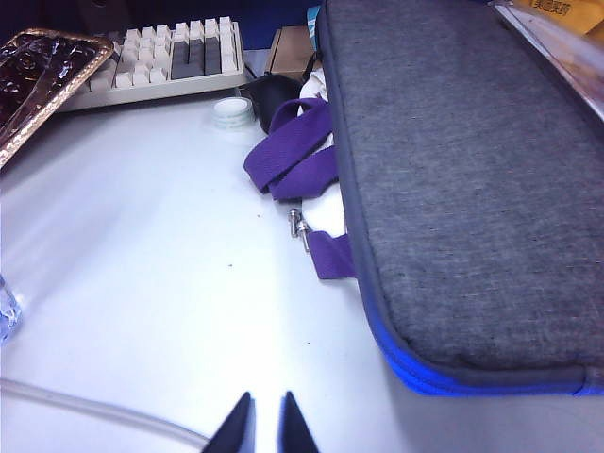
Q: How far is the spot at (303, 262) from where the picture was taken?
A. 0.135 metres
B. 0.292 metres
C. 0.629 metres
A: B
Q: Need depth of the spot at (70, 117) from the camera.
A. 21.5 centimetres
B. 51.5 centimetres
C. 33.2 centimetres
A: B
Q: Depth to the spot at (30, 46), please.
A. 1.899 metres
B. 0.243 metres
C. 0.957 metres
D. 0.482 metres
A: D
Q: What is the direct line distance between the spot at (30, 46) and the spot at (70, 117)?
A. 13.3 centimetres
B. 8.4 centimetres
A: B
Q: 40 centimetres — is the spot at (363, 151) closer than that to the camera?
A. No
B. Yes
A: B
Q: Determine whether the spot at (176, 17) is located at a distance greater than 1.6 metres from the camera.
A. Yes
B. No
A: B
